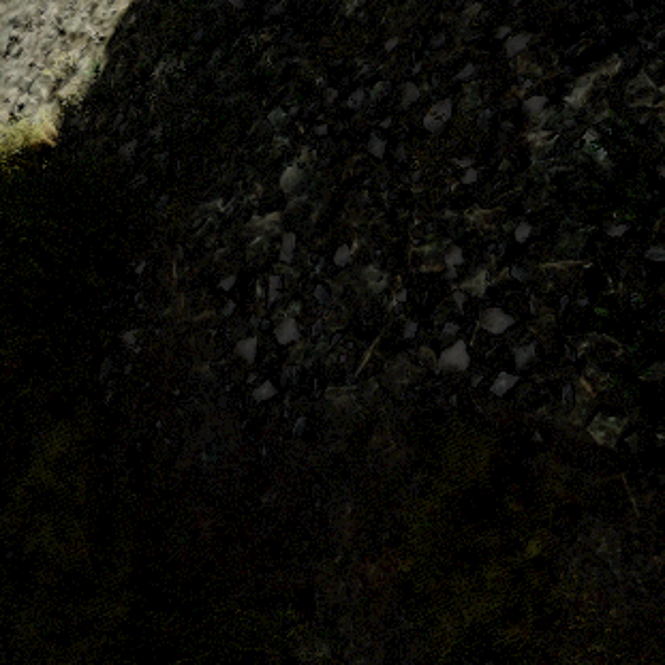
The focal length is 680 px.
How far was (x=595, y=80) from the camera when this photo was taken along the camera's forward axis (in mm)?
3308

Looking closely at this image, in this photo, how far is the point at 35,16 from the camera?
8.03 m

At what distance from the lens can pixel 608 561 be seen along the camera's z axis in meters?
2.54

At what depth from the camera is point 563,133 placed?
3.31m

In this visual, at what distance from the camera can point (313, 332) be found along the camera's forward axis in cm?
378

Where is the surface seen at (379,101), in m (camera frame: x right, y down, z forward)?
(0.30, -1.41, 4.13)

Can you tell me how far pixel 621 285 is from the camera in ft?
9.42

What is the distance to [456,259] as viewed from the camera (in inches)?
135

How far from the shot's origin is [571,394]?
9.26ft

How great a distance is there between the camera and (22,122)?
23.4 feet

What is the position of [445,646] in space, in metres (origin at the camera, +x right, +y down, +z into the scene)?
(0.47, 1.27, 2.79)

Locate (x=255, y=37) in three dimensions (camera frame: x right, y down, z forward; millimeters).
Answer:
(-579, -2282, 5235)
